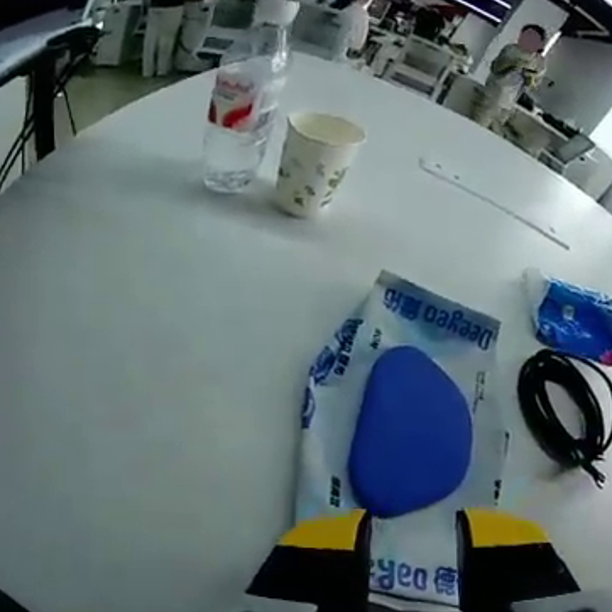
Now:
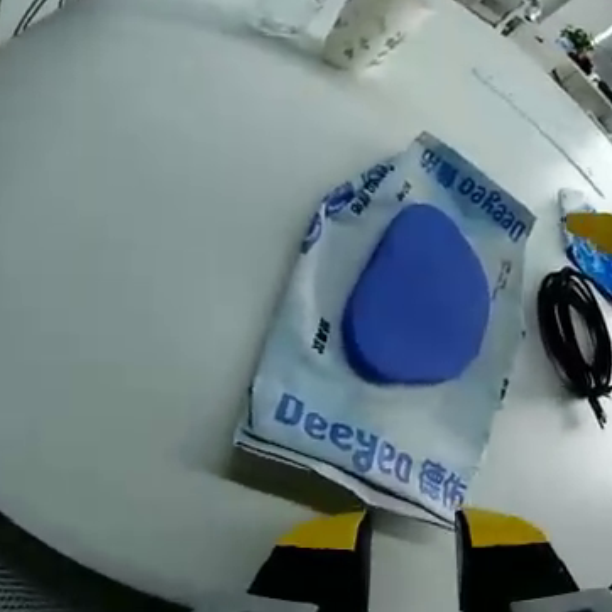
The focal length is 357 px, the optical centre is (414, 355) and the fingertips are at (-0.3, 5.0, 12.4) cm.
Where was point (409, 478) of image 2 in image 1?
[426, 585]
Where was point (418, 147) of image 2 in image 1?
[380, 290]
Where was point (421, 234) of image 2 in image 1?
[399, 375]
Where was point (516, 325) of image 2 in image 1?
[499, 430]
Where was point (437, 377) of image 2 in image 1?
[436, 497]
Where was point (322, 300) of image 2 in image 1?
[329, 461]
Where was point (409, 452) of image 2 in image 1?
[423, 565]
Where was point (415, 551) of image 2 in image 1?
out of view
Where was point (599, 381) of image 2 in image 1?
[591, 445]
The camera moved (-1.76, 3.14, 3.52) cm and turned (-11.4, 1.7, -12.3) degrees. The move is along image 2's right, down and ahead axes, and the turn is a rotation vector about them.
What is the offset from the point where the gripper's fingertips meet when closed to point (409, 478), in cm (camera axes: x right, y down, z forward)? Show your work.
In image 1: (426, 585)
Lens distortion: too large to triangulate
Estimated depth ≈ 13.1 cm
Right of the camera ≈ -0.2 cm
Down from the camera ≈ 4.7 cm
From the fingertips = (right, down, depth) - fingertips = (-0.2, 4.7, 13.1) - (-0.3, 5.0, 12.4) = (0.1, -0.3, 0.7) cm
Between the fingers? maybe
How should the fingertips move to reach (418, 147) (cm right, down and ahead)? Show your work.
In image 1: (380, 290)
Lens distortion: too large to triangulate
Estimated depth ≈ 19.8 cm
Right of the camera ≈ 0.2 cm
Down from the camera ≈ -13.1 cm
From the fingertips = (right, down, depth) - fingertips = (0.2, -13.1, 19.8) - (-0.3, 5.0, 12.4) = (0.5, -18.1, 7.4) cm
Between the fingers? no
